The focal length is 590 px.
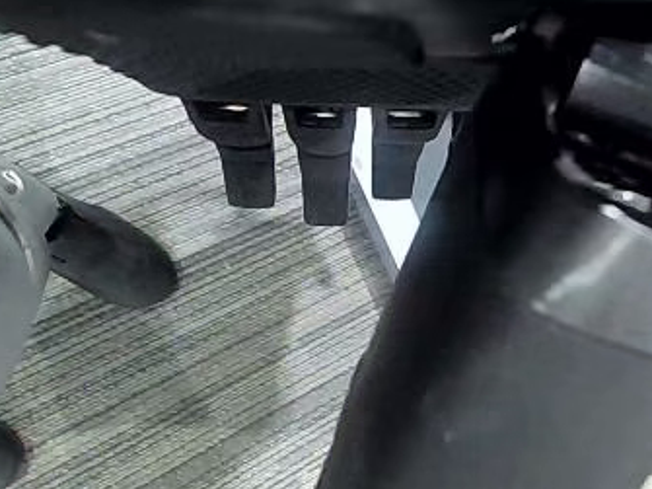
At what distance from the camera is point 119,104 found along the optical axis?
599 mm

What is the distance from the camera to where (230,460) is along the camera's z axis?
25.10 inches

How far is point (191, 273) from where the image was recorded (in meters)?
0.621

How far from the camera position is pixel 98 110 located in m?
0.596

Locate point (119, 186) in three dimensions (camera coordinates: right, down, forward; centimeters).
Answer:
(-20.0, -5.8, 60.2)

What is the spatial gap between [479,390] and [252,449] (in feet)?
2.033

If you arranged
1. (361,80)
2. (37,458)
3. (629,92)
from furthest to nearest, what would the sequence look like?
1. (37,458)
2. (361,80)
3. (629,92)

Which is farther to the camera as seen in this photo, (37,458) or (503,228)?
(37,458)

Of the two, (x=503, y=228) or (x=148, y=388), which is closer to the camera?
(x=503, y=228)

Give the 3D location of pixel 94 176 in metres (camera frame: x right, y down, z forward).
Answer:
(-0.222, -0.067, 0.597)

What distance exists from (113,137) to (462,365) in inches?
23.34

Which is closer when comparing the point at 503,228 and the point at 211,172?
the point at 503,228

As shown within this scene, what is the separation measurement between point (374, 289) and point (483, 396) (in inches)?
23.87

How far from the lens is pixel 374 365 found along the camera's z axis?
77 millimetres

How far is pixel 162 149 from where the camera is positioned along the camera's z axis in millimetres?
609

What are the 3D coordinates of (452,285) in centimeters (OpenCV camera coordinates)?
(1.4, 0.4, 6.3)

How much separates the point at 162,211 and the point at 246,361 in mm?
177

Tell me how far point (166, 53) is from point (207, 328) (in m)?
0.574

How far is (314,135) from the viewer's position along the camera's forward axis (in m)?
0.151

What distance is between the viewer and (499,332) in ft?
0.193

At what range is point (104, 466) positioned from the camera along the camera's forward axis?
613mm

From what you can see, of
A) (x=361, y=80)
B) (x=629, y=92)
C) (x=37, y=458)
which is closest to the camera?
(x=629, y=92)

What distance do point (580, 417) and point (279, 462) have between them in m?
0.632
